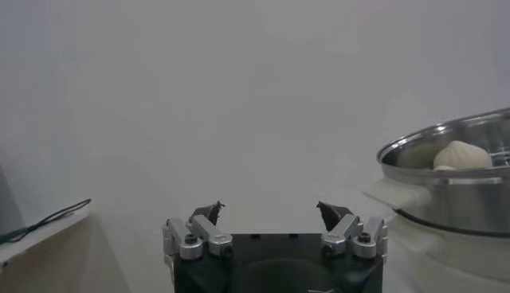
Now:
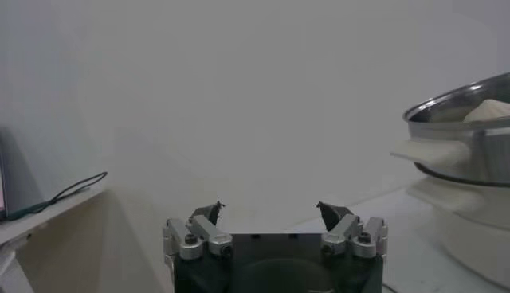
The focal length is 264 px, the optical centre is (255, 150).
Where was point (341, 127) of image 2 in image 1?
[324, 158]
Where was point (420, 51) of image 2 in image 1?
[398, 87]
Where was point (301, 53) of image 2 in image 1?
[286, 87]
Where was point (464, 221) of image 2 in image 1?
[432, 262]
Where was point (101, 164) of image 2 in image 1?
[87, 190]
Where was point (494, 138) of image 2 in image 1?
[456, 187]
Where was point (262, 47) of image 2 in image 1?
[249, 80]
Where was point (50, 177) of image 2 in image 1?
[33, 201]
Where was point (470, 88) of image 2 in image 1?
[438, 128]
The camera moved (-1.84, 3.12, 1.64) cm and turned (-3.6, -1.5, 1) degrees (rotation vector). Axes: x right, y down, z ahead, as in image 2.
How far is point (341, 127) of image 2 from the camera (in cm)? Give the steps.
In image 1: (324, 158)
Lens distortion: small
Without the rotation = (324, 158) rotated by (3.6, 1.5, -1) degrees = (331, 140)
Parallax in y = 140 - 127 = 13 px
Pixels from centre = 140 - 150 = -10 px
Depth = (focal length * move down - pixels from centre * move ahead) / parallax = (264 * 3.12 - (-10) * 1.64) / 13 = (823.68 - (-16.4)) / 13 = 840.08 / 13 = 64.6 cm
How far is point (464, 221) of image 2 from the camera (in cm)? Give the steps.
In image 1: (432, 262)
Lens distortion: small
Without the rotation = (432, 262) rotated by (3.6, 1.5, -1) degrees = (440, 242)
Parallax in x = 440 - 464 = -24 px
Pixels from centre = 440 - 255 = 185 px
Depth = (focal length * move right - pixels from centre * move ahead) / parallax = (264 * (-1.84) - 185 * 1.64) / (-24) = (-485.76 - 303.4) / (-24) = -789.16 / (-24) = 32.9 cm
